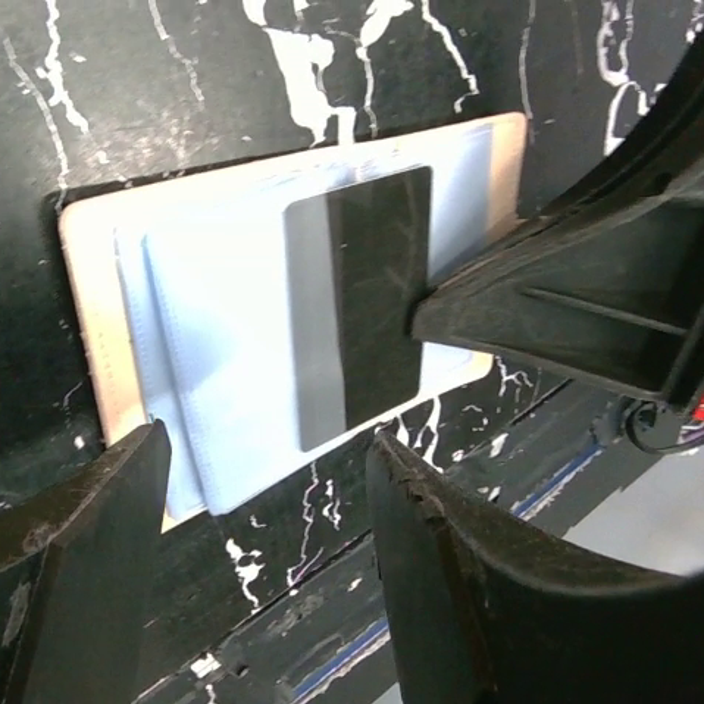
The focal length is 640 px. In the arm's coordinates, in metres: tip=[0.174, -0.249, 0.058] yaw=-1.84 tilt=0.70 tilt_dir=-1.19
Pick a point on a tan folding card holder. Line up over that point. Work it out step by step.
Tan folding card holder: pixel (90, 316)
Spot straight below the gripper: (192, 375)
Gap right in the image: about -0.025 m
Gap up in the image: about 0.022 m
Image right, in the arm's axes = (cos(yaw), sin(yaw)) = (cos(-1.84), sin(-1.84)) = (-0.266, -0.964)
Image up, in the arm's axes = (-sin(yaw), cos(yaw)) = (0.964, -0.266)
Move = gap right * image right + gap up * image up = -0.025 * (-0.266, -0.964) + 0.022 * (0.964, -0.266) = (0.028, 0.018) m
Goal = tip + move = (0.174, -0.249) + (0.028, 0.018) = (0.202, -0.231) m
Distance to move = sqrt(0.028^2 + 0.018^2) = 0.033 m
Lined up before the move (within 0.02 m)? 0.033 >= 0.02, so no
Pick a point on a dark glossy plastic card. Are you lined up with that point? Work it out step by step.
Dark glossy plastic card: pixel (381, 287)
Spot straight below the gripper: (192, 375)
Gap right in the image: about 0.066 m
Gap up in the image: about 0.012 m
Image right, in the arm's axes = (cos(yaw), sin(yaw)) = (cos(-1.84), sin(-1.84)) = (-0.266, -0.964)
Image up, in the arm's axes = (-sin(yaw), cos(yaw)) = (0.964, -0.266)
Move = gap right * image right + gap up * image up = 0.066 * (-0.266, -0.964) + 0.012 * (0.964, -0.266) = (-0.006, -0.067) m
Goal = tip + move = (0.174, -0.249) + (-0.006, -0.067) = (0.168, -0.316) m
Distance to move = sqrt((-0.006)^2 + (-0.067)^2) = 0.067 m
Lined up (within 0.02 m)? 0.067 >= 0.02, so no
